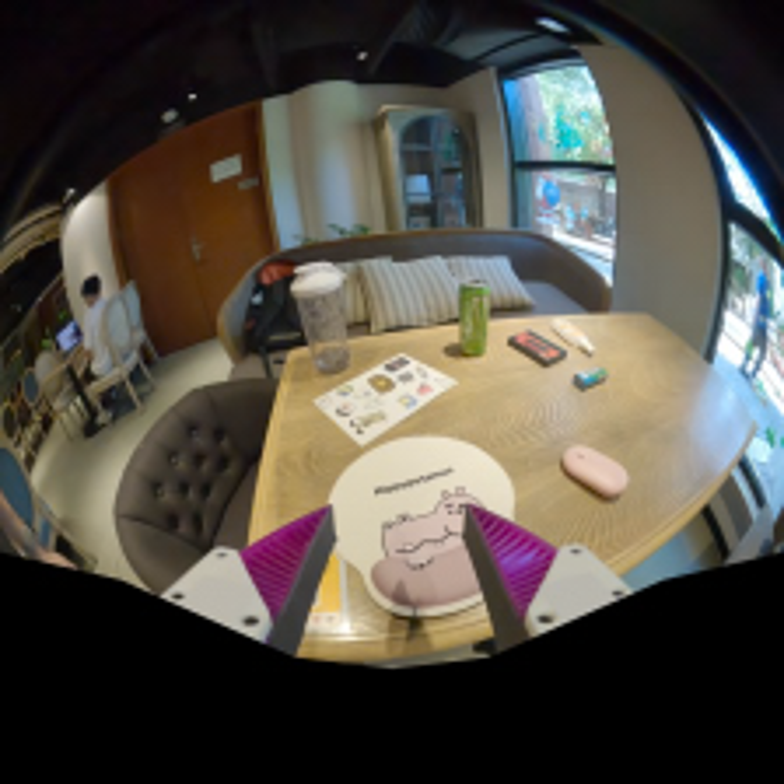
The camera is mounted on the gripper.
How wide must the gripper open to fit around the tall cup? Roughly 7.7 cm
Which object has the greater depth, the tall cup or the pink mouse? The tall cup
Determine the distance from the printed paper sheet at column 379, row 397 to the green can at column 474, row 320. Roughly 23.2 cm
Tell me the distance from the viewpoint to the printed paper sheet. Roughly 53.0 cm
